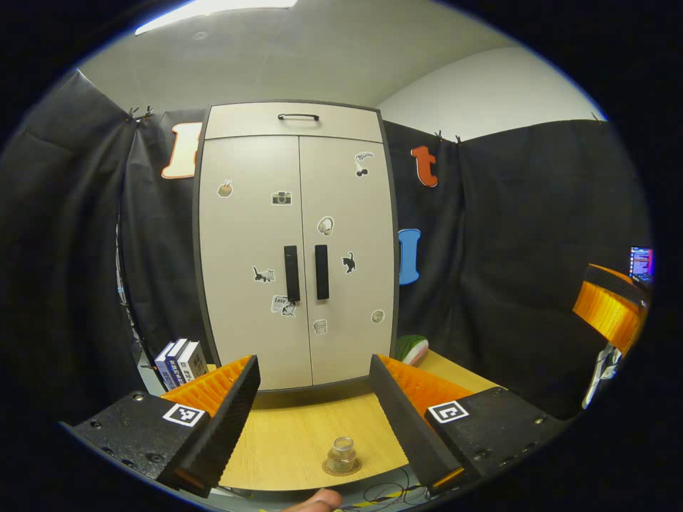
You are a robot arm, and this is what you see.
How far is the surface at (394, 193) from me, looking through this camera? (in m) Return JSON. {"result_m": 0.581}
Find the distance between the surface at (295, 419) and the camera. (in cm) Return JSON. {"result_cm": 51.9}
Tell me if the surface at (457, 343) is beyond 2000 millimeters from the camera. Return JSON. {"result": false}
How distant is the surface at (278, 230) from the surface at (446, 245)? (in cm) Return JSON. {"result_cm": 91.3}
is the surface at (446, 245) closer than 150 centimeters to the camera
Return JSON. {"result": true}
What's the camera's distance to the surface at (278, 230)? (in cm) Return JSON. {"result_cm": 49.4}
